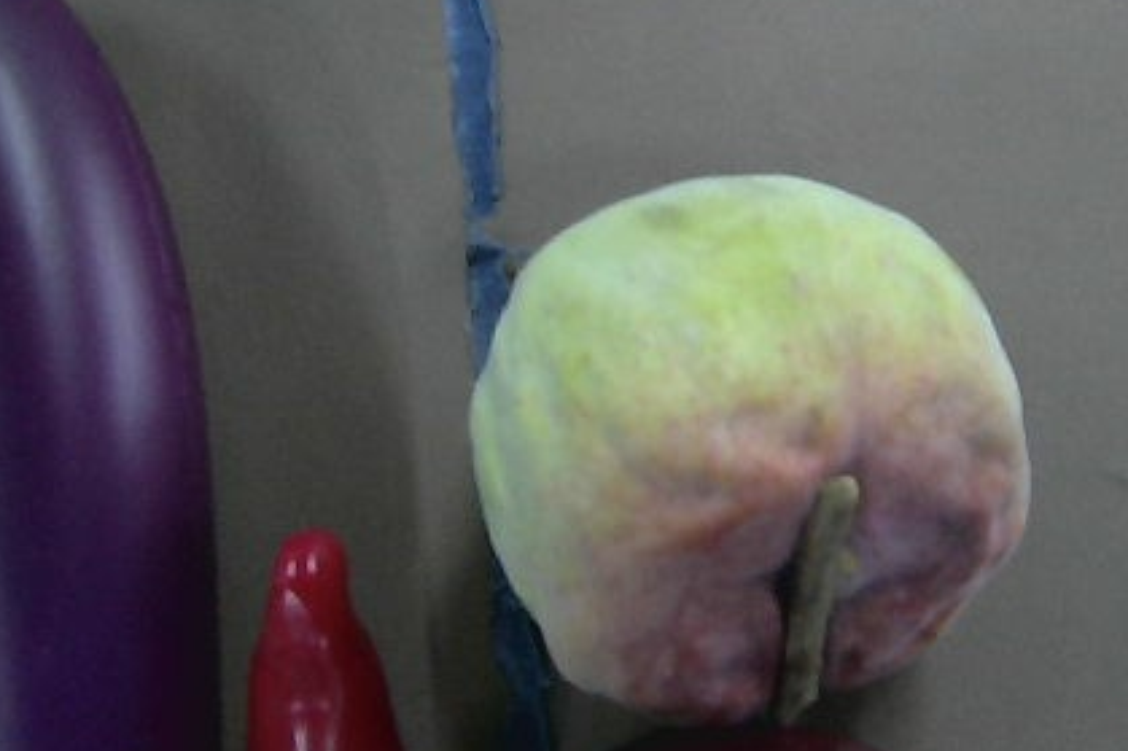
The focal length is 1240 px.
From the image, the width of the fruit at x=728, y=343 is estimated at 75 mm.
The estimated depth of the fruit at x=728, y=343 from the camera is 158 mm.
